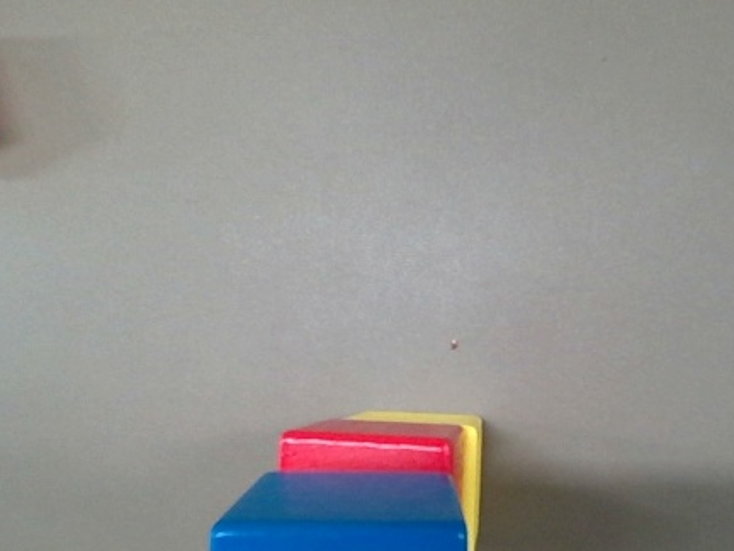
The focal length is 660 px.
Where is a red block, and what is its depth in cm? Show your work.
Location: (342, 444)
Opposite edges: (281, 442), (460, 451)
Apparent size = sqrt((460 - 281)^2 + (451 - 442)^2) = 179 px
Physical size: about 4.8 cm
Depth = focal length * physical size / apparent size = 660 * 4.8 / 179 = 17.7 cm
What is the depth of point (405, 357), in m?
0.283
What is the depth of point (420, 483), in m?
0.159
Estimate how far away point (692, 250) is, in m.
0.262
